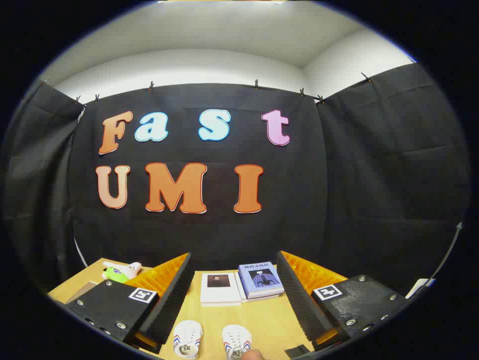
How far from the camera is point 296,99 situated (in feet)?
3.478

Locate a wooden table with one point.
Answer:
(270, 320)

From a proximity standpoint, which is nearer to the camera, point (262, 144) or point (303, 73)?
point (262, 144)

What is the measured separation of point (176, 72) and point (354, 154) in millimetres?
1522

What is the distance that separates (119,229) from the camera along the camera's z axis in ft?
2.497

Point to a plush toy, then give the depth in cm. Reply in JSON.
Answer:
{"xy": [121, 271], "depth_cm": 46.3}

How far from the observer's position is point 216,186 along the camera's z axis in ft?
2.901

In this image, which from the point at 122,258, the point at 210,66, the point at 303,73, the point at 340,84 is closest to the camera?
the point at 122,258

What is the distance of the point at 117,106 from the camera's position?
818 millimetres

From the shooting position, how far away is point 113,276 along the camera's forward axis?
401 mm

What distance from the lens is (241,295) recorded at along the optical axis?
0.480 meters

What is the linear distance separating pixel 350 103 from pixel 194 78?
3.907 ft

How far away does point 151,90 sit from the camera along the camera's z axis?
0.886 meters

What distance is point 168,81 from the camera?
98.2 centimetres

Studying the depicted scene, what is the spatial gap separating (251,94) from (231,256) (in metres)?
1.217

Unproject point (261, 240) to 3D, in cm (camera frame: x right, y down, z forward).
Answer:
(13.0, 40.9, 90.0)

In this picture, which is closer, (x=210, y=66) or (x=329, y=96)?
(x=329, y=96)

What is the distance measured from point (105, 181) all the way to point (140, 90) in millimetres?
789

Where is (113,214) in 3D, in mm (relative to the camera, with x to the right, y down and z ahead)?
(-768, 234, 761)
